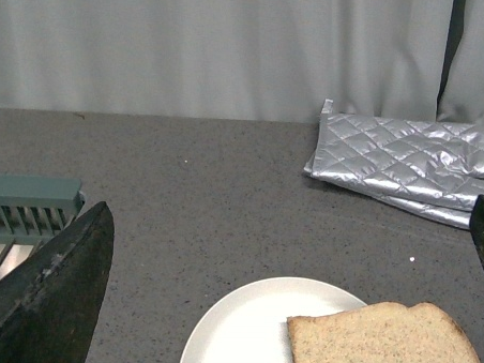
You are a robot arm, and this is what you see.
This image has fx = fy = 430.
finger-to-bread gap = 29.4 cm
